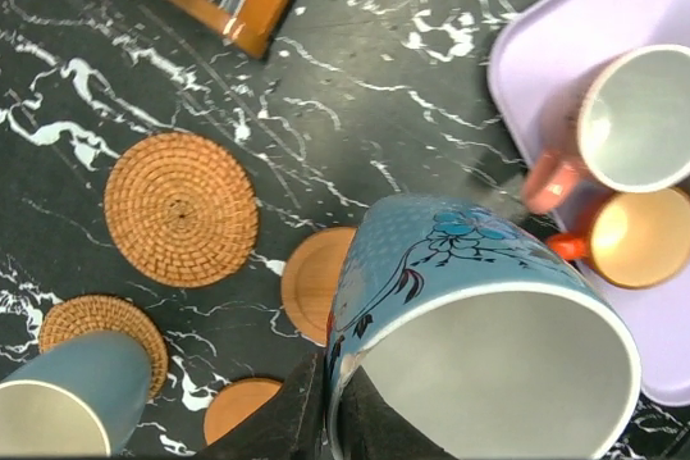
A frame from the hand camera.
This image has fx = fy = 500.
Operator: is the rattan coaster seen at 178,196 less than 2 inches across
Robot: no
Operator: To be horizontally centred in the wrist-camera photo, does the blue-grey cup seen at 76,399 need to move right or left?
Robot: right
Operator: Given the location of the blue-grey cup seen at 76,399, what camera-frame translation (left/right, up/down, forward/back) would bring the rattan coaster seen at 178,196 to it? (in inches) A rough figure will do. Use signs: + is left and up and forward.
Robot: [+1, -5, -3]
